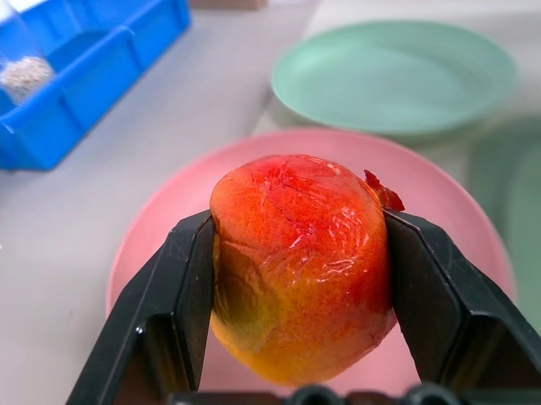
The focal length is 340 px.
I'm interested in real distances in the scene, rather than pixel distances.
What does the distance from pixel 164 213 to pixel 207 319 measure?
14.1 cm

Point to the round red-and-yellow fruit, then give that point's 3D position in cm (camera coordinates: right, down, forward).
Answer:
(300, 261), at (0.7, 1.4, 7.9)

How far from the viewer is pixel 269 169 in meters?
0.097

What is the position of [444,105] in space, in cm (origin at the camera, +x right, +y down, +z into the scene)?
(13.8, -7.8, 26.2)

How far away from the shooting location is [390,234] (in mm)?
91

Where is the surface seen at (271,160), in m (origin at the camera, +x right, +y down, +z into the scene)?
(0.000, -0.013, 0.101)

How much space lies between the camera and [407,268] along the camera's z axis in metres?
0.081

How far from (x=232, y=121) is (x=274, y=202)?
9.48 inches

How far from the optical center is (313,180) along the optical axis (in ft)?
0.304

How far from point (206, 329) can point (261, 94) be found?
0.294 metres

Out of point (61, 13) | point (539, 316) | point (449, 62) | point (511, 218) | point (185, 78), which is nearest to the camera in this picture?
point (539, 316)

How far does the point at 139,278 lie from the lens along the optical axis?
6.9 centimetres

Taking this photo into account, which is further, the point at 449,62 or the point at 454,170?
the point at 449,62

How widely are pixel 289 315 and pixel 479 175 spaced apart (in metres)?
0.188

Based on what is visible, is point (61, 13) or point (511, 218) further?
point (61, 13)

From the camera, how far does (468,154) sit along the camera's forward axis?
224 mm

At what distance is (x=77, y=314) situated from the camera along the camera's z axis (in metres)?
0.196

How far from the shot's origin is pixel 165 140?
0.311m
